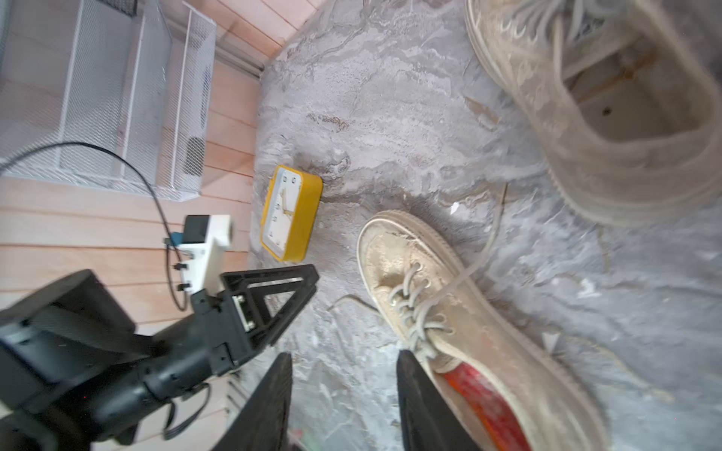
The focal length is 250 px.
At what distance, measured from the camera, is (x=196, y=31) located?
0.513 metres

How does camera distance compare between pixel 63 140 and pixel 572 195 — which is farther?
pixel 63 140

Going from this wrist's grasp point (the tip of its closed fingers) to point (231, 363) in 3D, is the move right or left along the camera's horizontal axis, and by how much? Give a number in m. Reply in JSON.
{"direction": "left", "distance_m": 0.090}

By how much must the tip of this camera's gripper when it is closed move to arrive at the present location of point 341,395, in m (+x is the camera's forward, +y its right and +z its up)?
(0.271, -0.008, -0.185)

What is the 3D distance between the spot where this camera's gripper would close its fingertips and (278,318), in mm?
138

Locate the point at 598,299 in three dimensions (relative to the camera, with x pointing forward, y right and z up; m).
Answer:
(0.186, 0.186, -0.053)

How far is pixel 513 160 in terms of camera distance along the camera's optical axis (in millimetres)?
231

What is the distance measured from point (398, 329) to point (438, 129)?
0.209 metres

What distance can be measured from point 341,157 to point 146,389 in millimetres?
336

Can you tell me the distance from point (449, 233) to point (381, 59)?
9.85 inches

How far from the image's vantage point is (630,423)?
171mm

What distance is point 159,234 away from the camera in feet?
1.679

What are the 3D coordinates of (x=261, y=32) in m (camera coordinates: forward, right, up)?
(0.563, -0.190, 0.395)

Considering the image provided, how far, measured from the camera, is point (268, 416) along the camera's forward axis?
0.066 meters

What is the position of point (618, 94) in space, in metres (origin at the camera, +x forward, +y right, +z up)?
(0.174, 0.188, 0.082)

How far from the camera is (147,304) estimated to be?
499mm

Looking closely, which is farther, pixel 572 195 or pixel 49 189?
pixel 49 189

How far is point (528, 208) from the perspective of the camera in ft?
0.726

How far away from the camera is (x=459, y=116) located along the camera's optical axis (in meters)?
0.271

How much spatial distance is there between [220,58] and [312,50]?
0.270 meters

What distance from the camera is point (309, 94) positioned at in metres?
0.484

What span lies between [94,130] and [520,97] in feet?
1.938

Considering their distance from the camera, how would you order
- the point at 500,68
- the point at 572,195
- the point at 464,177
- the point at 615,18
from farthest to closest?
the point at 464,177
the point at 500,68
the point at 572,195
the point at 615,18

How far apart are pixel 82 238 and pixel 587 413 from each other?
2.254 ft

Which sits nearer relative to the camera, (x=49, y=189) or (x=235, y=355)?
(x=235, y=355)

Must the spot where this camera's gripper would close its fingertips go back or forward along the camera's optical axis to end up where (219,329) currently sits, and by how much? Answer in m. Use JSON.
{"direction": "forward", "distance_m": 0.108}

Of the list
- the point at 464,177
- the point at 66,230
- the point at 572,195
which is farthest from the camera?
the point at 66,230
